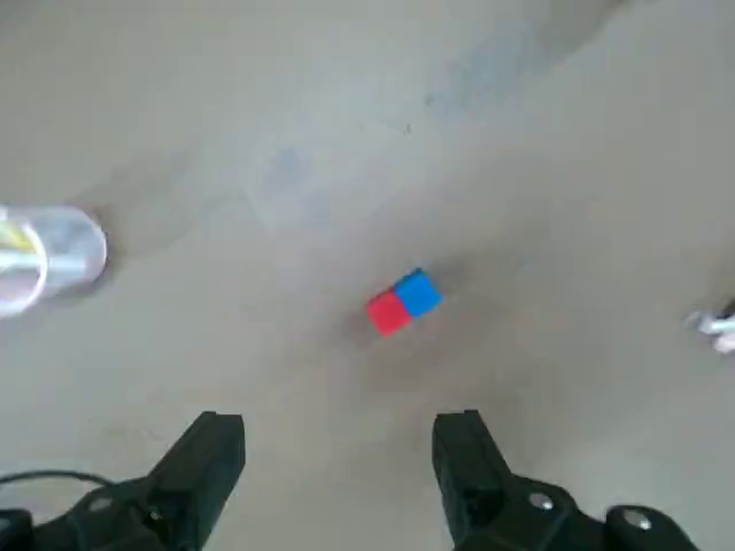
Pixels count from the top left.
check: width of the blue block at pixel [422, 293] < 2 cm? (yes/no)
No.
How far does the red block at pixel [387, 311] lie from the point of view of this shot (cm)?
45.2 cm.
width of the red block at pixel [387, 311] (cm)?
3.6 cm.
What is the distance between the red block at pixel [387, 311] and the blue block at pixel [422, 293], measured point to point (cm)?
3.9 cm.
